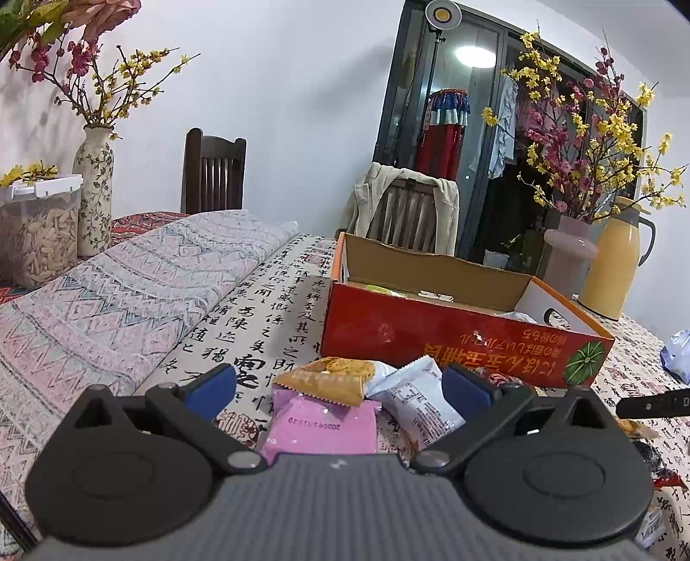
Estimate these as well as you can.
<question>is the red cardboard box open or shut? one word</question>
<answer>open</answer>
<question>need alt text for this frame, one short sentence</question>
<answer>A gripper faces a table with snack packets, a red box and vases of flowers.</answer>
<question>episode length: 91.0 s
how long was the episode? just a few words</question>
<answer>91.0 s</answer>
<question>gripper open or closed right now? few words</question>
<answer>open, jaws apart</answer>
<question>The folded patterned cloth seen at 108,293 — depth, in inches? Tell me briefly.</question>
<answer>Somewhere near 10.9 inches.</answer>
